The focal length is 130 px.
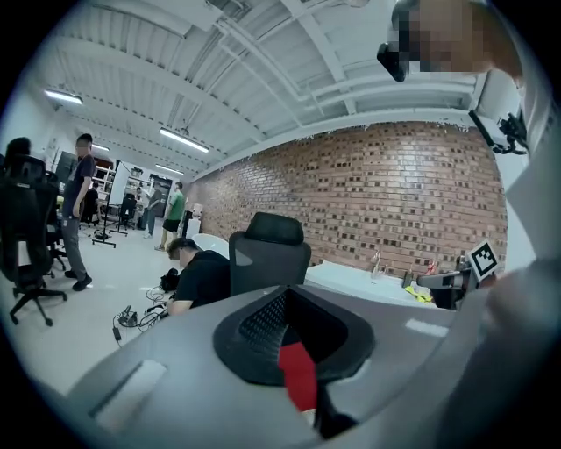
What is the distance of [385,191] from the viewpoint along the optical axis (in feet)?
3.44

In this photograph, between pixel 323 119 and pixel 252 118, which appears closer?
pixel 323 119

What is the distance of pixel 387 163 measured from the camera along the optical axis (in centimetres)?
104.9

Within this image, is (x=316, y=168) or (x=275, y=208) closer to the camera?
(x=316, y=168)

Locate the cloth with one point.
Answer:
[299,374]

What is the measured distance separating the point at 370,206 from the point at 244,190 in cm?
208.1

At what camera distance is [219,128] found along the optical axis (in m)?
2.31

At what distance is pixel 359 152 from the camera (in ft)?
4.06

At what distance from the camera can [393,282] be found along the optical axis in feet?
2.77

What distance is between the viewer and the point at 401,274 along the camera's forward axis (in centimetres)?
86.6

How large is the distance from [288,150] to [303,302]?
7.025 feet

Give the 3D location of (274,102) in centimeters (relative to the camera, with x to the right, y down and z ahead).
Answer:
(-13.7, -181.8, 158.6)

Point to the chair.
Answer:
[270, 250]

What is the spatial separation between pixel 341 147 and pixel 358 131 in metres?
0.29

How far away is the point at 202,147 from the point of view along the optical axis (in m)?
2.42

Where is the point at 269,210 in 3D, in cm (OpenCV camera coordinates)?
(-20.8, -18.6, 190.8)

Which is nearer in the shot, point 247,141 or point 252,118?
point 252,118

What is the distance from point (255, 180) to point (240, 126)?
3.470 ft

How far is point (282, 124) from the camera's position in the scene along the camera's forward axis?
207.5 cm
